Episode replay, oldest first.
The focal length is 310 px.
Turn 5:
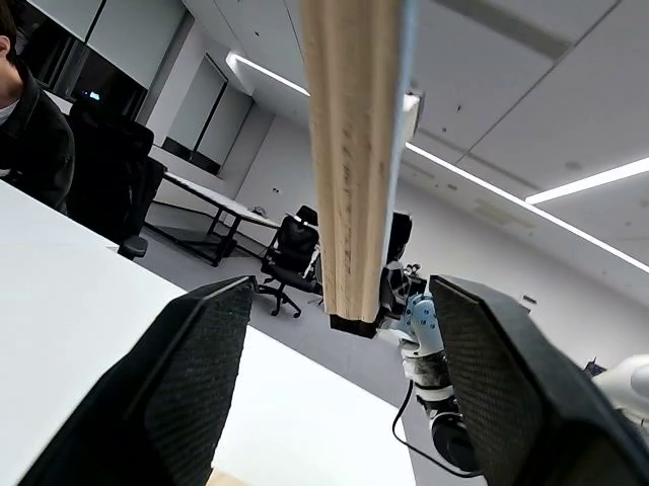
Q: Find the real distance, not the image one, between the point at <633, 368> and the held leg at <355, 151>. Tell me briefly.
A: Somewhere around 35.0 cm.
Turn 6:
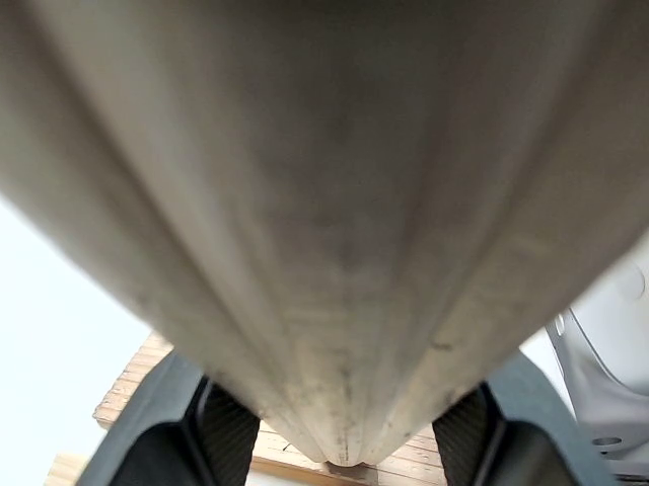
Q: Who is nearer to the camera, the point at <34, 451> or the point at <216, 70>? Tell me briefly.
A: The nearer one is the point at <216, 70>.
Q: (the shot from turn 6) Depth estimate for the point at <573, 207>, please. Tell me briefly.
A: It's about 3.3 cm away.
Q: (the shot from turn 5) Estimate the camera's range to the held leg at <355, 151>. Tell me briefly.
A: That's 13.0 cm.
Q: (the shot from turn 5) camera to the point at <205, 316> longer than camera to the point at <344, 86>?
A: no
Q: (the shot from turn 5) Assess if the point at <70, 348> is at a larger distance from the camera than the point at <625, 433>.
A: yes
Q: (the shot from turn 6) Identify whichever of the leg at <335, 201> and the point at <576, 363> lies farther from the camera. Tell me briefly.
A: The point at <576, 363> is more distant.
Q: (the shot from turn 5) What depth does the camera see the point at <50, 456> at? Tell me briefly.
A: 4.3 cm or so.
